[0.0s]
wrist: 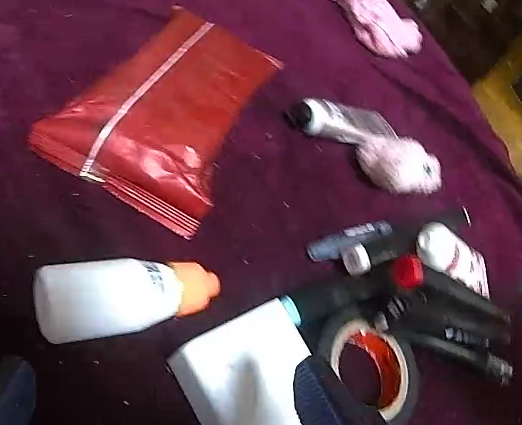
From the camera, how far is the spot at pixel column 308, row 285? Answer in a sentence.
Along the camera's viewing axis, the spot at pixel column 308, row 285 is 198 mm out.
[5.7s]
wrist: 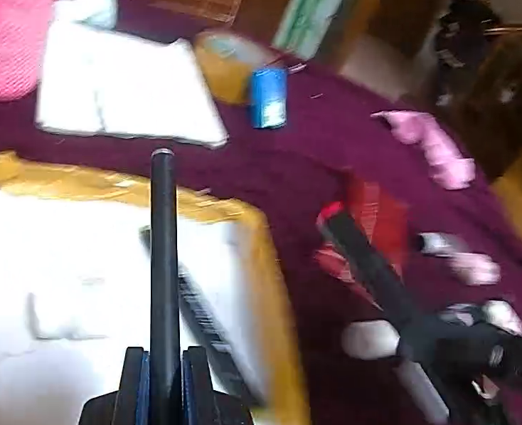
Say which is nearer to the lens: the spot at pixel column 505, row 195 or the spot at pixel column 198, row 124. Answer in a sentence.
Depth-wise, of the spot at pixel column 505, row 195 and the spot at pixel column 198, row 124, the nearer is the spot at pixel column 198, row 124.
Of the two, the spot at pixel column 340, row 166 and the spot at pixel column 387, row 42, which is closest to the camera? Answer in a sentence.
Looking at the spot at pixel column 340, row 166 and the spot at pixel column 387, row 42, the camera sits closer to the spot at pixel column 340, row 166.
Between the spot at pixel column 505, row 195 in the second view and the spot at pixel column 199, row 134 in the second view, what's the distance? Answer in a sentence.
Between the spot at pixel column 505, row 195 in the second view and the spot at pixel column 199, row 134 in the second view, the distance is 2355 mm.
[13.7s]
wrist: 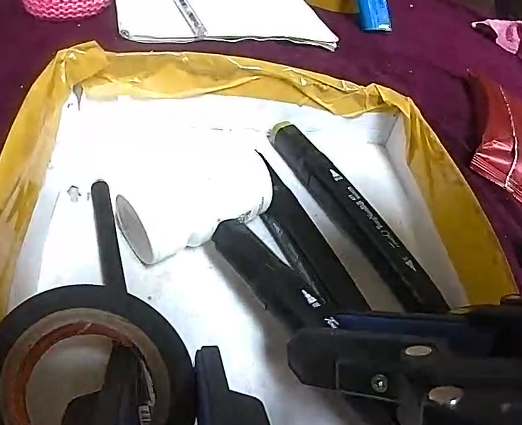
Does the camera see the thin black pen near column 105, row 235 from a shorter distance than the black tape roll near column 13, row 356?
No.
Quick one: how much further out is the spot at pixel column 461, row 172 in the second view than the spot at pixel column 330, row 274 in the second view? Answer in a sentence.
The additional distance from the camera to the spot at pixel column 461, row 172 in the second view, beyond the spot at pixel column 330, row 274 in the second view, is 279 mm.
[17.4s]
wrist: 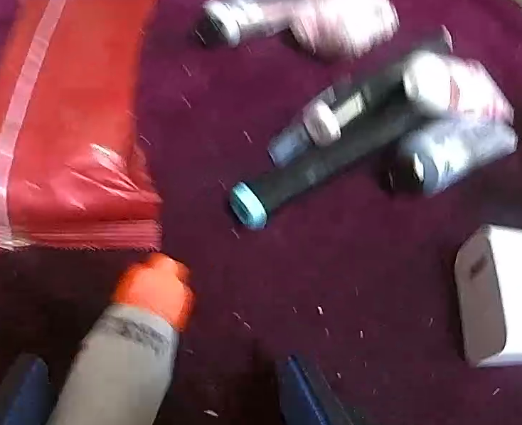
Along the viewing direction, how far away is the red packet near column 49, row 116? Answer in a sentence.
The estimated depth of the red packet near column 49, row 116 from the camera is 149 mm.
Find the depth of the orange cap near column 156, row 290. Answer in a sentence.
In this image, the depth of the orange cap near column 156, row 290 is roughly 127 mm.
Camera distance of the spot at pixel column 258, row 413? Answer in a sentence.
The spot at pixel column 258, row 413 lies at roughly 129 mm from the camera.
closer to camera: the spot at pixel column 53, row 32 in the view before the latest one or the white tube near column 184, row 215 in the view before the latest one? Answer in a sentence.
Depth-wise, of the spot at pixel column 53, row 32 in the view before the latest one and the white tube near column 184, row 215 in the view before the latest one, the nearer is the white tube near column 184, row 215 in the view before the latest one.
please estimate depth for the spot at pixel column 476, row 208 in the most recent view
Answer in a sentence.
Along the camera's viewing axis, the spot at pixel column 476, row 208 in the most recent view is 189 mm out.
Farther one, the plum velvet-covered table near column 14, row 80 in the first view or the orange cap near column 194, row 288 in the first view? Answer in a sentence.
Of the plum velvet-covered table near column 14, row 80 in the first view and the orange cap near column 194, row 288 in the first view, the one with the larger depth is the plum velvet-covered table.
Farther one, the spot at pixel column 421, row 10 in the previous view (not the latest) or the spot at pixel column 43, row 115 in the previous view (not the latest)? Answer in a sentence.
Out of the spot at pixel column 421, row 10 in the previous view (not the latest) and the spot at pixel column 43, row 115 in the previous view (not the latest), the one further from the camera is the spot at pixel column 421, row 10 in the previous view (not the latest).
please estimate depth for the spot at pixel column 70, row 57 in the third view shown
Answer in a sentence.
The spot at pixel column 70, row 57 in the third view shown lies at roughly 177 mm from the camera.
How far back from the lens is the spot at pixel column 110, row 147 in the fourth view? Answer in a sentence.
The spot at pixel column 110, row 147 in the fourth view is at a depth of 147 mm.
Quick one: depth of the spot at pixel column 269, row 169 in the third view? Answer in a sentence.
The spot at pixel column 269, row 169 in the third view appears at a camera distance of 198 mm.
